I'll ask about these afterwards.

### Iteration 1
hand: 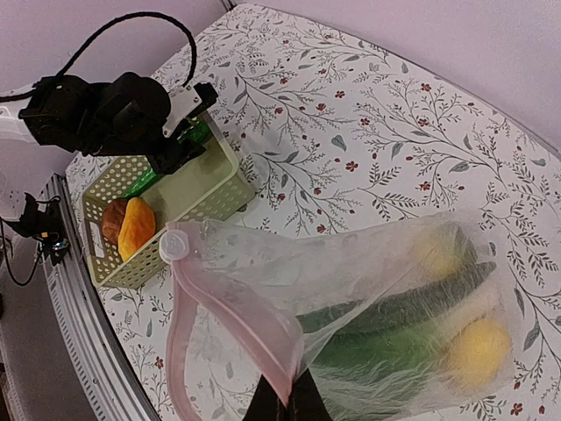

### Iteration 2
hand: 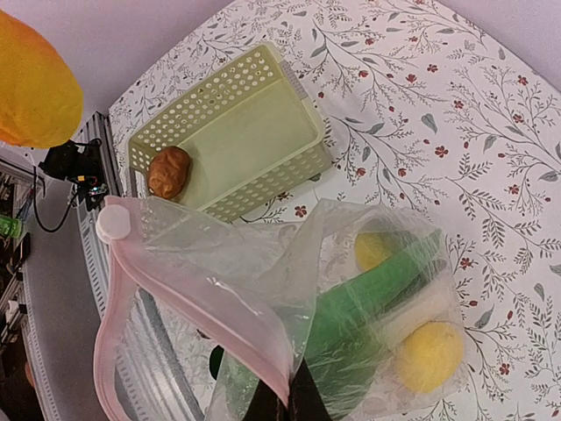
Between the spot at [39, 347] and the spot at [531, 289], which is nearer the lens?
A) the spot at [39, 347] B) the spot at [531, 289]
B)
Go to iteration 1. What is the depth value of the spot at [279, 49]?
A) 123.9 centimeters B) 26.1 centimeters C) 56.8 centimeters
C)
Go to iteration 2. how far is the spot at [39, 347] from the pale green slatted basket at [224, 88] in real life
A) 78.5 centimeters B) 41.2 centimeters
A)
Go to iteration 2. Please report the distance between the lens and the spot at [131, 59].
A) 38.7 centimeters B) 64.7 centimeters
B)
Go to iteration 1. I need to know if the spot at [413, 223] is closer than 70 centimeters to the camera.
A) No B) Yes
B)
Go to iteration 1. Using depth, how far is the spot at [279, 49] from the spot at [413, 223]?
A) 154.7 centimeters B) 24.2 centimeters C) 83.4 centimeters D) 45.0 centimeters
D)
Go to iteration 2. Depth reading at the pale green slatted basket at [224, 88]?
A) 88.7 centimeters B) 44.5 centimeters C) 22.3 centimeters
B)
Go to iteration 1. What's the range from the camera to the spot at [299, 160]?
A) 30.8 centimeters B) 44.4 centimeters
B)
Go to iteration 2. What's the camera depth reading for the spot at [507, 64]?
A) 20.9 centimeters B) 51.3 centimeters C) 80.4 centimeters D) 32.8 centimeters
D)
